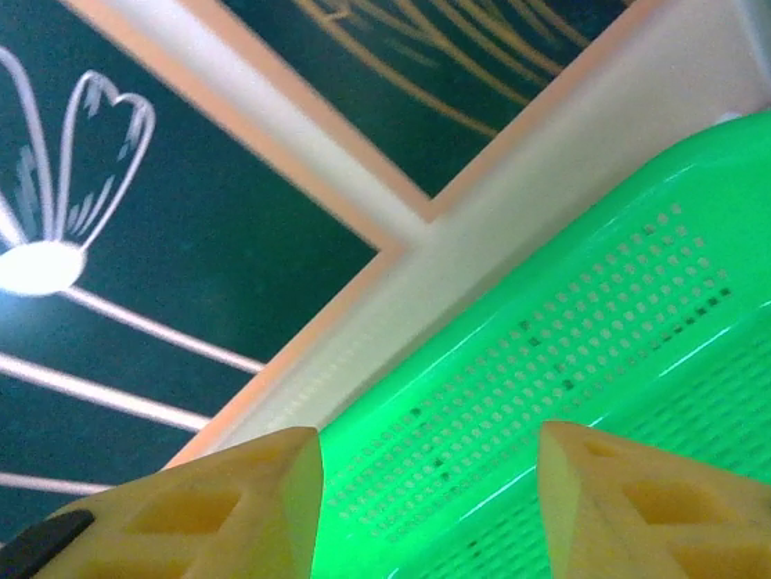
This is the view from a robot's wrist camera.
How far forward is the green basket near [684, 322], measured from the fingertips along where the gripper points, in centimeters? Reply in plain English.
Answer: The approach depth from the fingertips to the green basket near [684, 322] is about 16.3 cm.
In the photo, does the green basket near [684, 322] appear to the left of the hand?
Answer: no
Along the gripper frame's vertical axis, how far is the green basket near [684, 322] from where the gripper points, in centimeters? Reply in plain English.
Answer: The gripper's vertical error to the green basket near [684, 322], expressed in its own frame, is 8.2 cm down.
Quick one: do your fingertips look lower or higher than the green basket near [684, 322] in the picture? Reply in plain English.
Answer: In the picture, the fingertips appear lower than the green basket near [684, 322].
